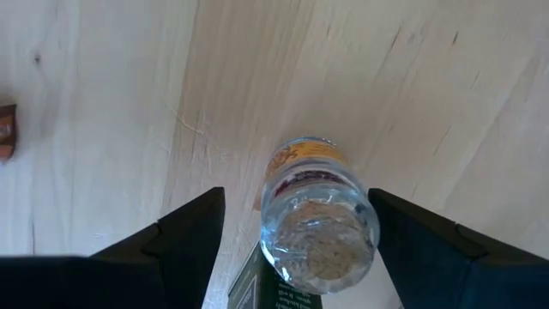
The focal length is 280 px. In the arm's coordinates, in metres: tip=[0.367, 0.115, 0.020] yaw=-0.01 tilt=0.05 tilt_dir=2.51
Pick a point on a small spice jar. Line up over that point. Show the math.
Small spice jar: pixel (317, 218)
Where the gripper would land: (299, 200)
Offset right in the picture ≈ 0.004 m
Offset up in the picture ≈ 0.010 m (as if seen from straight overhead; perspective puts the point's pixel below the landing spot)
Picture right, in the arm's axes = (cos(yaw), sin(yaw)) = (cos(-0.01), sin(-0.01)) = (1.000, -0.010)
Picture up, in the arm's axes = (-sin(yaw), cos(yaw)) = (0.010, 1.000)
Move = offset right × picture right + offset up × picture up = 0.004 × (1.000, -0.010) + 0.010 × (0.010, 1.000) = (0.004, 0.010) m
New position = tip + move = (0.367, 0.115) + (0.004, 0.010) = (0.371, 0.125) m
Distance to move = √(0.004² + 0.010²) = 0.011 m
Lined up before the move (within 0.02 m)? 0.011 < 0.02, so yes
